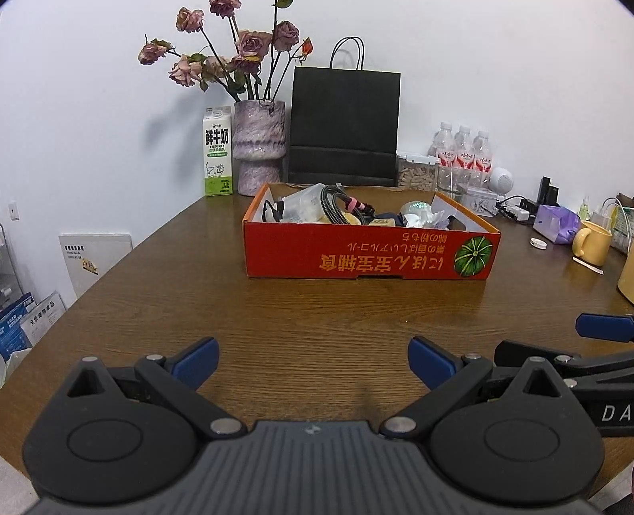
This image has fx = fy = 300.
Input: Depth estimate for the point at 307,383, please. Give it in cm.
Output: 21.6 centimeters.
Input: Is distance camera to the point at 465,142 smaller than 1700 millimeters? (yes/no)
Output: Yes.
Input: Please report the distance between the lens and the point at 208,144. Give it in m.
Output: 0.685 meters.
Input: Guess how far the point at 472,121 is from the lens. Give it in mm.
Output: 723 millimeters.
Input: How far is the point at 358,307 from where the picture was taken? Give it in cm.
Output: 31.3 centimeters.
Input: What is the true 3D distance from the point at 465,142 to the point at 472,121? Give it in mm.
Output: 77 millimeters.
